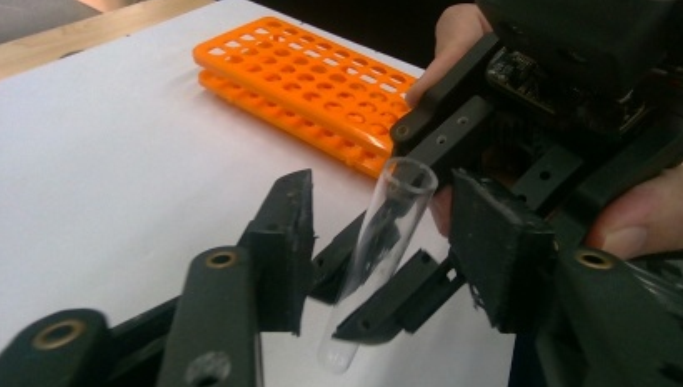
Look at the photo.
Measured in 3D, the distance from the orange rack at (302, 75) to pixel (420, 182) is 27 cm.
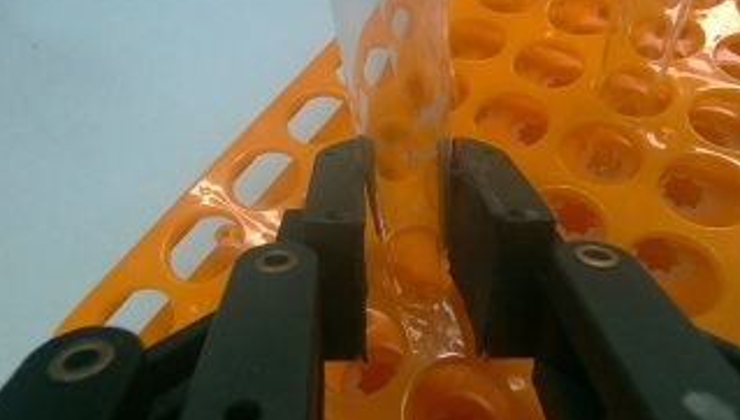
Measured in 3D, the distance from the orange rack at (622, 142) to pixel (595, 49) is 3 cm.
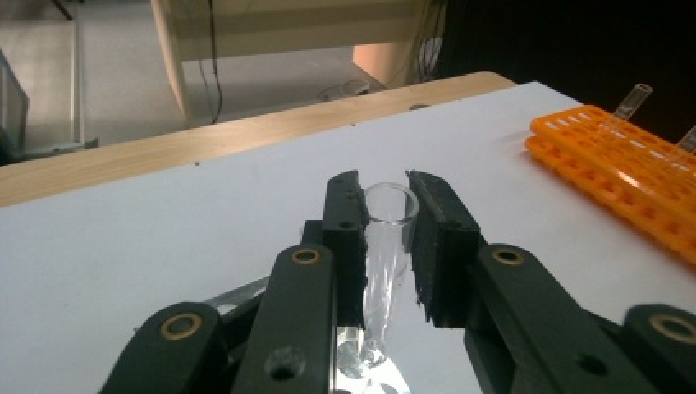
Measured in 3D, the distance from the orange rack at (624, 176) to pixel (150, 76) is 229 cm.
